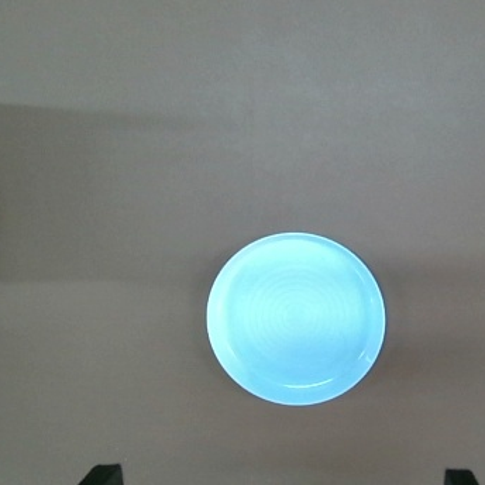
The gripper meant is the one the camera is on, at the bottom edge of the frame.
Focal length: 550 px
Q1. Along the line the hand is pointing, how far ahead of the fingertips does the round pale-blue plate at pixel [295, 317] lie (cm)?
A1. 41.9 cm

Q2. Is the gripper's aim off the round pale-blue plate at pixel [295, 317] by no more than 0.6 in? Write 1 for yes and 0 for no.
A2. 0

